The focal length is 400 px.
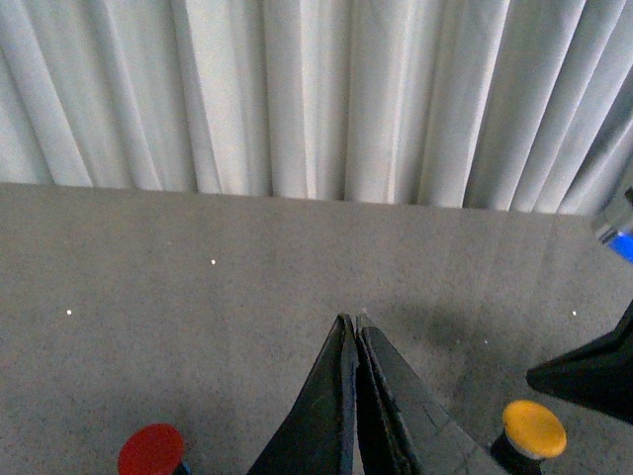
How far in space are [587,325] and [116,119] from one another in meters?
0.74

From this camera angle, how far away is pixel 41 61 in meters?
0.60

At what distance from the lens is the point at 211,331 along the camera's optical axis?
432 millimetres

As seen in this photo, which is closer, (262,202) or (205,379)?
(205,379)

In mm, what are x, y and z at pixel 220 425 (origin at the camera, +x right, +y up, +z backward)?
(-81, -154, -333)

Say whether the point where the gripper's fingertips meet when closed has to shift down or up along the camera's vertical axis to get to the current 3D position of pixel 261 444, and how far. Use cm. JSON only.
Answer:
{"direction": "down", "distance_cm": 14.2}

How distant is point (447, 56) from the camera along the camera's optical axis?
1.883ft

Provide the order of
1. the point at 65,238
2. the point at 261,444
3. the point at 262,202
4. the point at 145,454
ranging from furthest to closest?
the point at 262,202
the point at 65,238
the point at 261,444
the point at 145,454

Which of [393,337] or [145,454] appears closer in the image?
[145,454]

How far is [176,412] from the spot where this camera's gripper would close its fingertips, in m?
0.30

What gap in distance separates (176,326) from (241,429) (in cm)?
15.7

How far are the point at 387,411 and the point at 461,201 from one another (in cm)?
69.2

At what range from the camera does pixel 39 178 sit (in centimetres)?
74.5

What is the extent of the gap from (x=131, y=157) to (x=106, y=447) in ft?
1.69

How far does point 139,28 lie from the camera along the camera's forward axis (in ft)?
1.87

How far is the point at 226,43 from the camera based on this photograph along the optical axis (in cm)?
57.4

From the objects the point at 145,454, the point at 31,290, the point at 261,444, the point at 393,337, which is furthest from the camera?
the point at 31,290

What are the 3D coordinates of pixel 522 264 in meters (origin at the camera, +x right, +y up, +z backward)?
(0.293, -0.030, -0.556)

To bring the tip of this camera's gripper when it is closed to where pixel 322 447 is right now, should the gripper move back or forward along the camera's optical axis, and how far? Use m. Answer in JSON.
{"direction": "back", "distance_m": 0.043}

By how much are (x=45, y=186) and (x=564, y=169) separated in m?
0.94

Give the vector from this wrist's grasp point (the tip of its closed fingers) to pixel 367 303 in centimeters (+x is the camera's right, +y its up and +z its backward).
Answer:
(5.3, -5.1, -37.4)

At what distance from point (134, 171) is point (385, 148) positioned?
0.45 m

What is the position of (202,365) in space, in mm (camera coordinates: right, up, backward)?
(-113, -121, -389)

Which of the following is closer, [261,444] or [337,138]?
[261,444]

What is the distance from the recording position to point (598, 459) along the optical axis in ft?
1.02

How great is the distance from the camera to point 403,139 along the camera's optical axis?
26.17 inches

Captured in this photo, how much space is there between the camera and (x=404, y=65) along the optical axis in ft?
1.91
